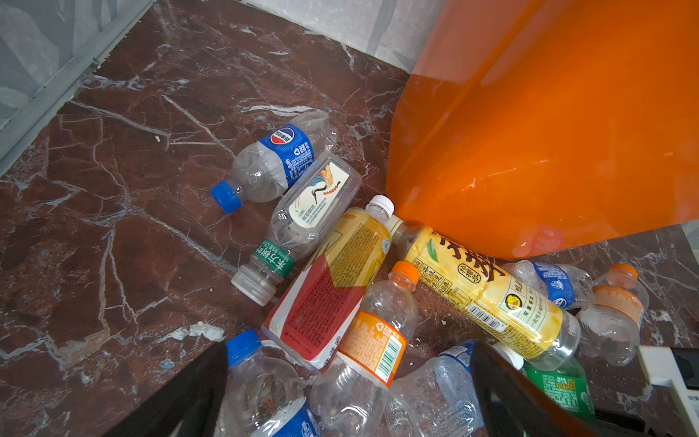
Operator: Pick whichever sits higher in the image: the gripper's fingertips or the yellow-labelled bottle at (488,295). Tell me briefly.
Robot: In the image, the yellow-labelled bottle at (488,295) appears higher than the gripper's fingertips.
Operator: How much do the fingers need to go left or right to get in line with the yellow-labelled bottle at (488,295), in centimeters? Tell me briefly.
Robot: It's 15.3 cm to the right.
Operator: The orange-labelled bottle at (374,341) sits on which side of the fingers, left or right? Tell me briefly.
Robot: It's right for the orange-labelled bottle at (374,341).
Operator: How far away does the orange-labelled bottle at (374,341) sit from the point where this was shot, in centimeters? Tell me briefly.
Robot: 21.9 cm, roughly.
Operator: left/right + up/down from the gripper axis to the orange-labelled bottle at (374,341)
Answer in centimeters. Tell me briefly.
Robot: Shift 2.5 cm to the right and 10.2 cm down.
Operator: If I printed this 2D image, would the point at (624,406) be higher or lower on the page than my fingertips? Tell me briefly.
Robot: In the 2D image, the point at (624,406) appears lower than the fingertips.
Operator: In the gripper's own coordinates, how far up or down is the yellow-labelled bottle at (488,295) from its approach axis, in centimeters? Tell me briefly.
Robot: You'd move 9.9 cm down.
